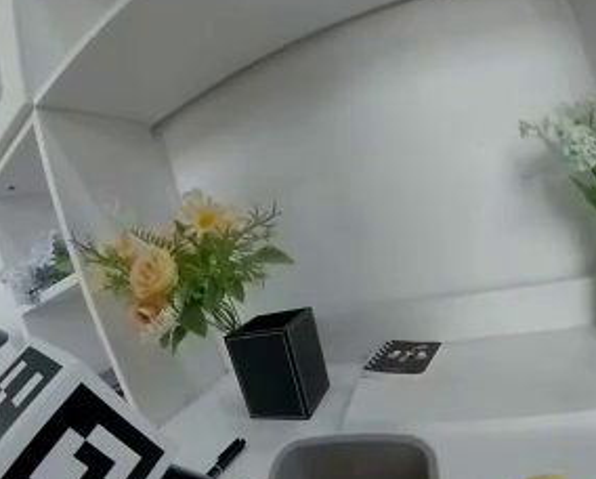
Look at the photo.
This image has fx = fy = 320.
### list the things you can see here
flowers, black box-shaped holder, spiral notebook, pen, grey container, black and white marker, white shelves

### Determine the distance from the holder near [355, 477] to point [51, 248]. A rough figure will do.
about 576 mm

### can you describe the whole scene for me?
it's a tilted view of a white shelf unit with a white surface below. a black holder stands near some orange and yellow flowers, with a small dark spiral notebook to its right and a black pen in front. there's part of a grey container at the bottom, a black and white marker pattern at the lower left, and more flowers at the left and right edges.

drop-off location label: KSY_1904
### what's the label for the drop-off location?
KSY_1904

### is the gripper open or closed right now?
can't tell, since the gripper's fingers aren't clearly visible in this view.

